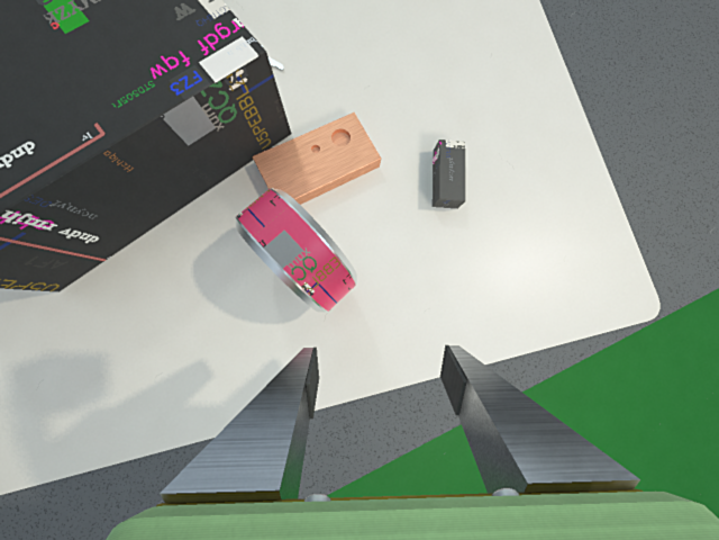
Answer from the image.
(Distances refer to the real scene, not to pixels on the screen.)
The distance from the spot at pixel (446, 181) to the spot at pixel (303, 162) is 12.2 cm.
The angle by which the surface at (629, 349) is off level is 0°.
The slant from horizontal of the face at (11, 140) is 0°.
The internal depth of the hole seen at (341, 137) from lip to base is 0.5 cm.
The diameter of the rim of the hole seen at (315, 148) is 0.8 cm.
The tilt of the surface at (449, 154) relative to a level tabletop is 0°.
